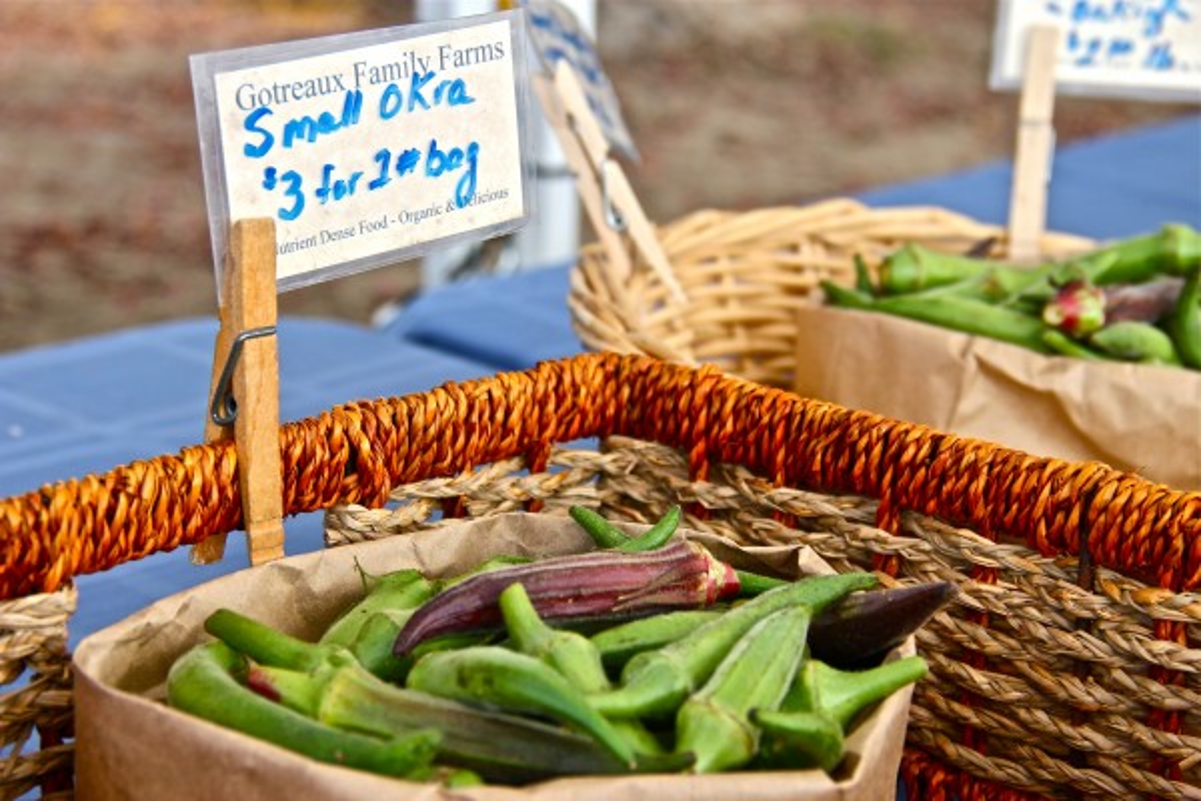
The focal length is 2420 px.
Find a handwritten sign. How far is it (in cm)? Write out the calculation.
Position in the image: (369, 143)
Opposite edges: (205, 171), (525, 111)
Span in the image = √((525 - 205)² + (171 - 111)²) = 326 px
Actual span ≈ 8.3 cm
Depth = focal length × actual span / span in the image = 2420 × 8.3 / 326 = 61.6 cm
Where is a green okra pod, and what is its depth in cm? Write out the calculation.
Position in the image: (453, 723)
Opposite edges: (257, 679), (681, 767)
Span in the image = √((681 - 257)² + (767 - 679)²) = 433 px
Actual span ≈ 9.3 cm
Depth = focal length × actual span / span in the image = 2420 × 9.3 / 433 = 52.0 cm
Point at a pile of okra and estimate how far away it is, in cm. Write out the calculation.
Position in the image: (571, 669)
Opposite edges: (169, 687), (919, 657)
Span in the image = √((919 - 169)² + (687 - 657)²) = 751 px
Actual span ≈ 16.6 cm
Depth = focal length × actual span / span in the image = 2420 × 16.6 / 751 = 53.5 cm
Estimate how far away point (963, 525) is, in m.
0.612
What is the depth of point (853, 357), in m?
0.796
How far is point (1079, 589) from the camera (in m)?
0.592
